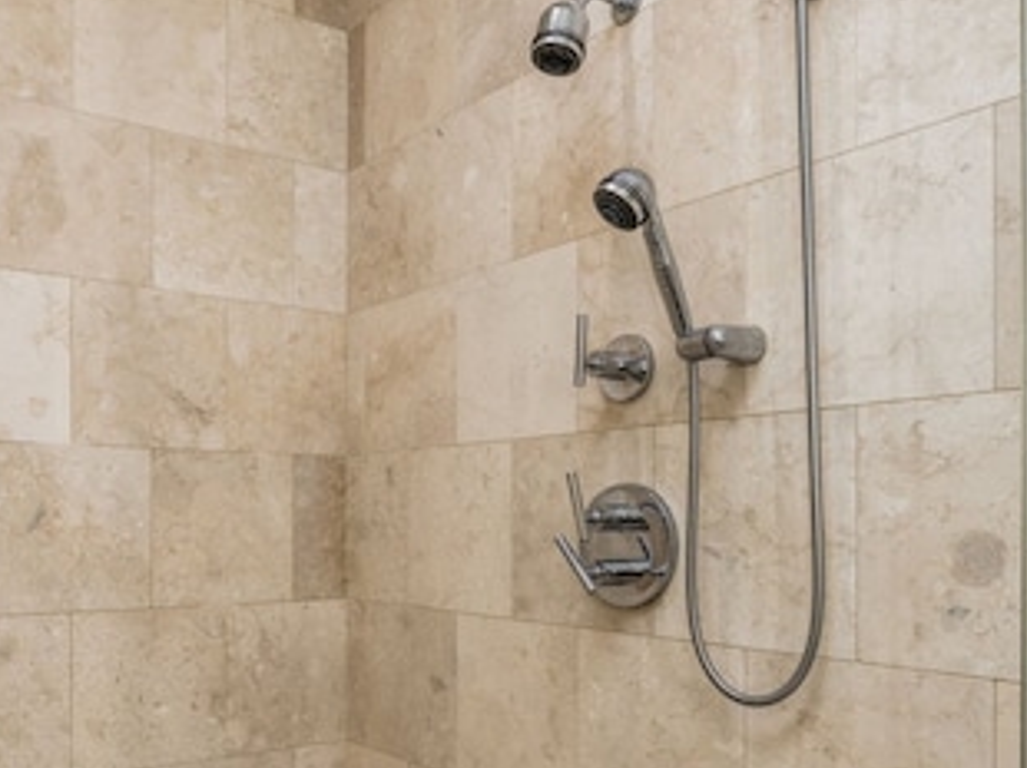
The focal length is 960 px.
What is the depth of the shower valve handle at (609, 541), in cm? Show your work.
Endpoints: (617, 482), (616, 609)
Real span ≈ 19.1 cm
Span in the image = √((617 − 616)² + (609 − 482)²) = 127 px
Depth = focal length × real span ÷ span in the image = 960 × 19.1 ÷ 127 = 144.4 cm
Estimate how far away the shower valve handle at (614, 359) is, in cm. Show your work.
Endpoints: (576, 316), (642, 396)
Real span ≈ 15.7 cm
Span in the image = √((642 − 576)² + (396 − 316)²) = 104 px
Depth = focal length × real span ÷ span in the image = 960 × 15.7 ÷ 104 = 144.9 cm
